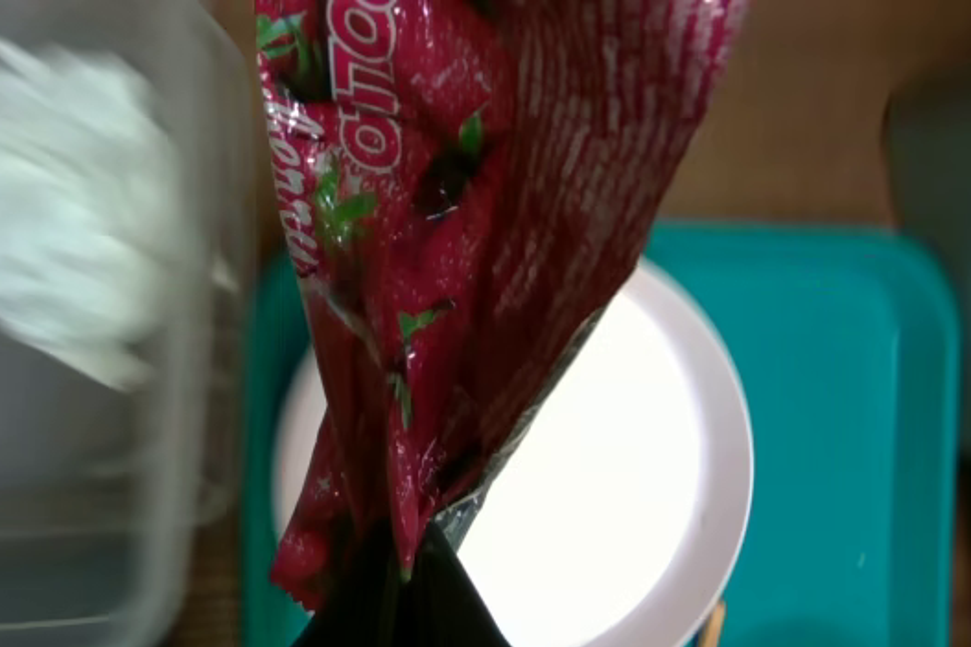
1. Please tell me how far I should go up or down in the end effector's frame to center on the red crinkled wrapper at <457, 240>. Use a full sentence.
In the gripper's own frame, the vertical correction needed to align with the red crinkled wrapper at <457, 240> is 4.3 centimetres up.
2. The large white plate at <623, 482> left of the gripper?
no
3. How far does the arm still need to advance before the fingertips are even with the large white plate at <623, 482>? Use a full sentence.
The approach depth from the fingertips to the large white plate at <623, 482> is about 12.5 centimetres.
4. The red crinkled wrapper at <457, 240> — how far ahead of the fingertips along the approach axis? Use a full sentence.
Measured along the approach axis, the fingertips are short of the red crinkled wrapper at <457, 240> by 2.1 centimetres.
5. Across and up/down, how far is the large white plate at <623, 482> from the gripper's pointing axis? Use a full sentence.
The in-plane displacement from the gripper axis to the large white plate at <623, 482> amounts to 9.1 centimetres right and 9.3 centimetres down.
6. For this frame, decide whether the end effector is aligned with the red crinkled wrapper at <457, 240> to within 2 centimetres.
no
